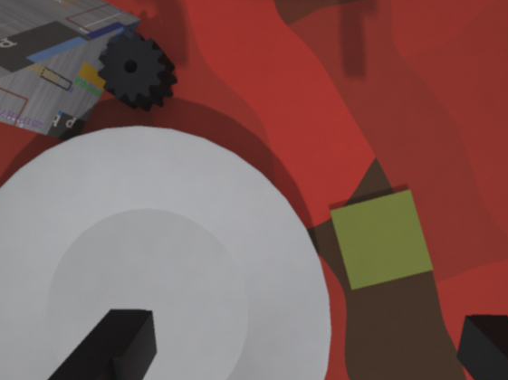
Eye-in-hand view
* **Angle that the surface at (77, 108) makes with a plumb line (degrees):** 0
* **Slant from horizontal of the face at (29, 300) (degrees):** 19
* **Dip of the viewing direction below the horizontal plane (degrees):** 81
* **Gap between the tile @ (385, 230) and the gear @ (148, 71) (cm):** 13
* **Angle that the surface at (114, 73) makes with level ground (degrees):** 0
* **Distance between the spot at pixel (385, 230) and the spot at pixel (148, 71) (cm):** 18
